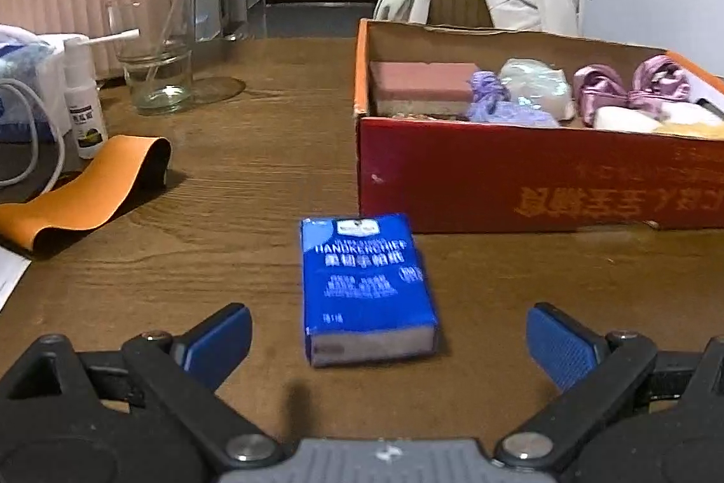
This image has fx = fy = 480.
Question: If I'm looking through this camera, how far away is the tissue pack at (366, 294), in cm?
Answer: It's about 19.2 centimeters away.

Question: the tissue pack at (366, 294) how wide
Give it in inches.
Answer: It measures about 2.0 inches.

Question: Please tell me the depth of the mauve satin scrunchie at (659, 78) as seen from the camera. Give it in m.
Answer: The camera is 0.397 meters from the mauve satin scrunchie at (659, 78).

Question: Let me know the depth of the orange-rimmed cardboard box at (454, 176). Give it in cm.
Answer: Roughly 24.3 centimeters.

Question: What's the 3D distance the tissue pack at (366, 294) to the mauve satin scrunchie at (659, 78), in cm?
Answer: That's roughly 37.0 centimeters.

